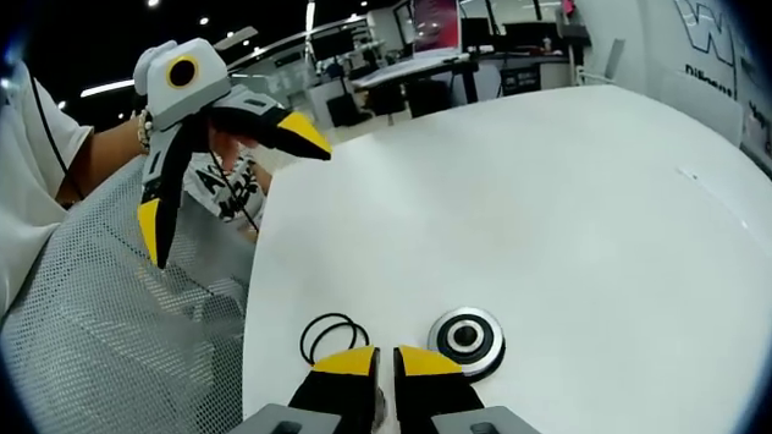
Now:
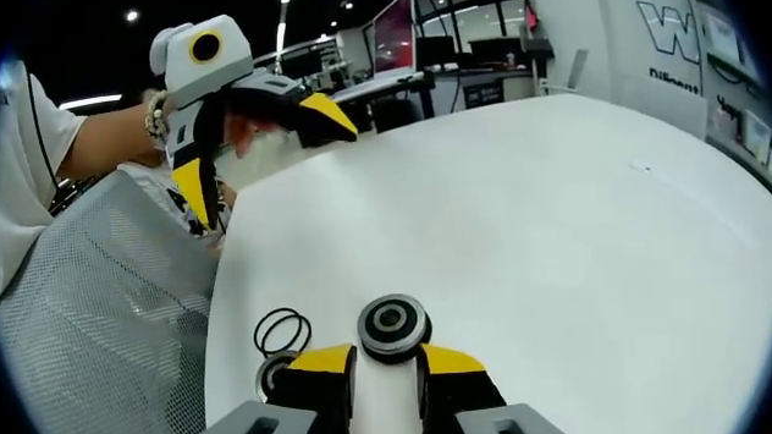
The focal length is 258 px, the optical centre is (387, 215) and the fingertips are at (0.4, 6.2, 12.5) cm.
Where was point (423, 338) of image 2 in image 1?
[499, 358]
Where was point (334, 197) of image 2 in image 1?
[375, 186]
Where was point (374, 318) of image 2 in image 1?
[447, 335]
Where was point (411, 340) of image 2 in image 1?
[488, 362]
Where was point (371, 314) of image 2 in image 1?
[444, 330]
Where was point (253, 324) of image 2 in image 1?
[298, 330]
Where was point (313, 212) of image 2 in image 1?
[354, 202]
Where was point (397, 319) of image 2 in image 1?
[474, 338]
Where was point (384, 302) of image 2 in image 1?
[457, 316]
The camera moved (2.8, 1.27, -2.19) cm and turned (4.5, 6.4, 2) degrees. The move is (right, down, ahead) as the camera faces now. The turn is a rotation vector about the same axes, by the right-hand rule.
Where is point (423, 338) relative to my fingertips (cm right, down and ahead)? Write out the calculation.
Match in image 1: (499, 358)
Lens distortion: too large to triangulate
Depth ≈ 13.3 cm
Right of the camera ≈ 2.0 cm
Down from the camera ≈ 6.9 cm
Offset = (right, down, depth) − fingertips = (2.0, 6.9, 13.3) − (0.4, 6.2, 12.5) = (1.6, 0.7, 0.8) cm
Between the fingers? maybe
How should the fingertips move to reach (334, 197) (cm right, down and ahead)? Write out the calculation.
Match in image 1: (375, 186)
Lens distortion: too large to triangulate
Depth ≈ 33.1 cm
Right of the camera ≈ -7.0 cm
Down from the camera ≈ -2.3 cm
Offset = (right, down, depth) − fingertips = (-7.0, -2.3, 33.1) − (0.4, 6.2, 12.5) = (-7.4, -8.5, 20.6) cm
Between the fingers? no
